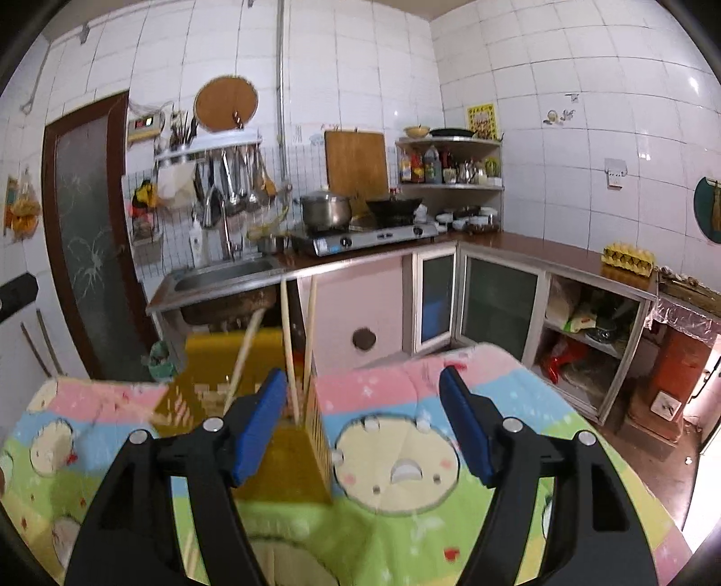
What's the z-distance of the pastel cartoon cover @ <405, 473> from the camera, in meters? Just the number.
0.25
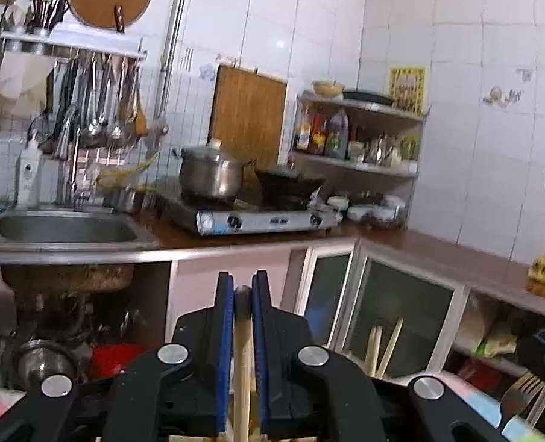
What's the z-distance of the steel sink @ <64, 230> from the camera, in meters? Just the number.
1.03
